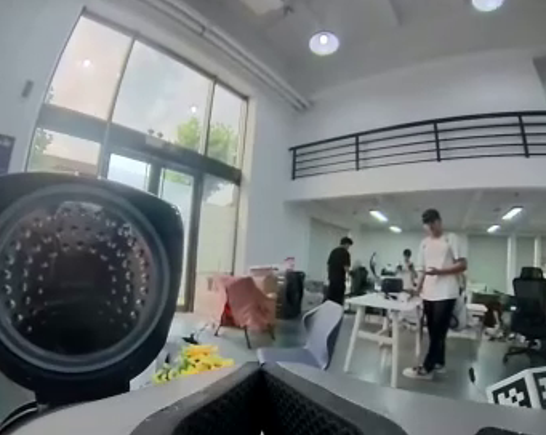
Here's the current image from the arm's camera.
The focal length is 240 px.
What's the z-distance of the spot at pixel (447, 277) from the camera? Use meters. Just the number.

1.93

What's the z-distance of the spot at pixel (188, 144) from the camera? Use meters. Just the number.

3.90

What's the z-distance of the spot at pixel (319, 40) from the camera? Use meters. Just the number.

3.86

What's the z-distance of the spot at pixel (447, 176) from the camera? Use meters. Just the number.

3.55

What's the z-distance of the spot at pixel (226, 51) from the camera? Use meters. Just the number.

3.97

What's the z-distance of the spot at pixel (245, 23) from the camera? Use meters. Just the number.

4.27

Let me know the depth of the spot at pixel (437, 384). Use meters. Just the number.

1.67

